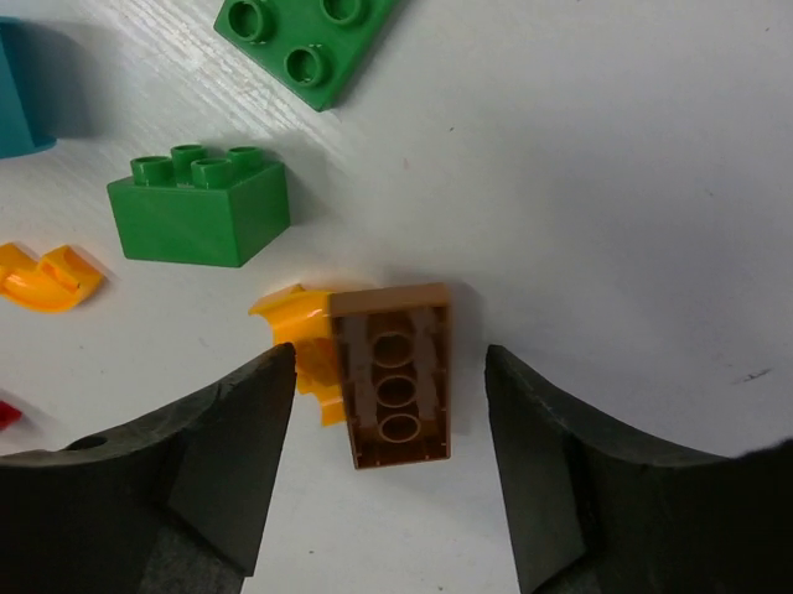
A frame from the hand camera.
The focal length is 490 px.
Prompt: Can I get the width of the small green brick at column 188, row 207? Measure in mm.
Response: 43

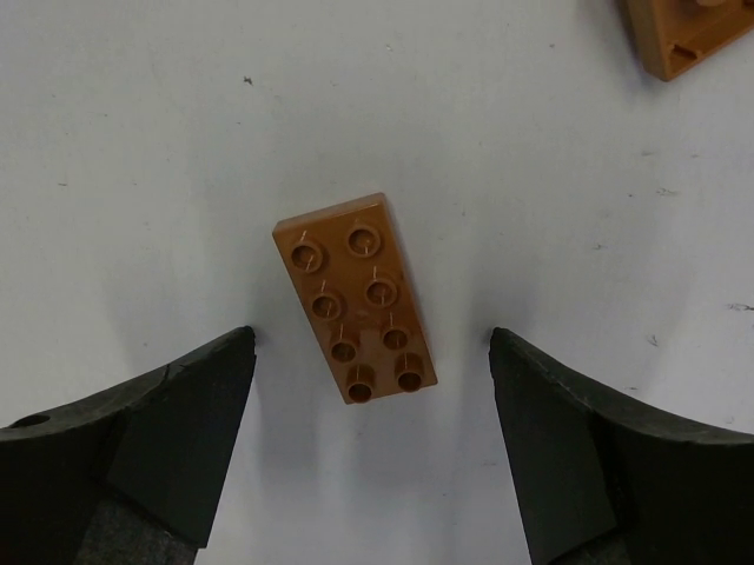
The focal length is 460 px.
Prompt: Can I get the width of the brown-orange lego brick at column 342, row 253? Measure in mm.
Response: 31

